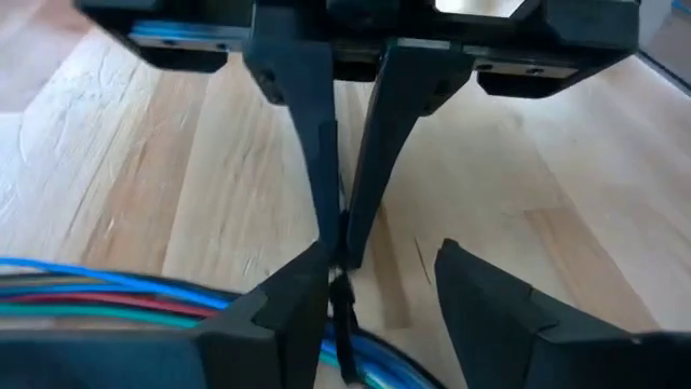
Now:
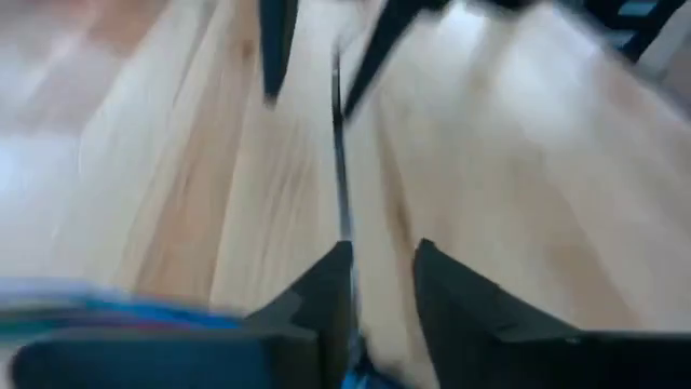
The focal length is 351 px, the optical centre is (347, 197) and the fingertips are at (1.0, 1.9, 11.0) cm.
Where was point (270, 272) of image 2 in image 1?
[227, 254]
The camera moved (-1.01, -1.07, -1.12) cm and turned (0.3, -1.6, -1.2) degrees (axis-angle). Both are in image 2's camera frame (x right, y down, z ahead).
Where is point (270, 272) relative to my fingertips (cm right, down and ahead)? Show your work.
Same point in image 1: (227, 254)
Lens distortion: small
Corrected for the turn = (227, 254) rotated by (-0.3, 1.6, 1.2) degrees = (237, 253)
Shift in x = 237 - 270 = -33 px
Pixels from centre = 237 - 347 = -110 px
Depth = (focal length * move right - pixels from centre * move ahead) / shift = (351 * (-1.01) - (-110) * (-1.12)) / (-33) = (-354.51 - 123.2) / (-33) = -477.71 / (-33) = 14.5 cm
Right of the camera = (x - centre x) * depth / focal length = (270 - 347) * 14.5 / 351 = -3.2 cm
Down from the camera = (y - centre y) * depth / focal length = (272 - 197) * 14.5 / 351 = 3.1 cm
From the fingertips = (right, down, depth) - fingertips = (-3.2, 3.1, 14.5) - (1.0, 1.9, 11.0) = (-4.2, 1.2, 3.5) cm
Would the fingertips close on that exact spot? no
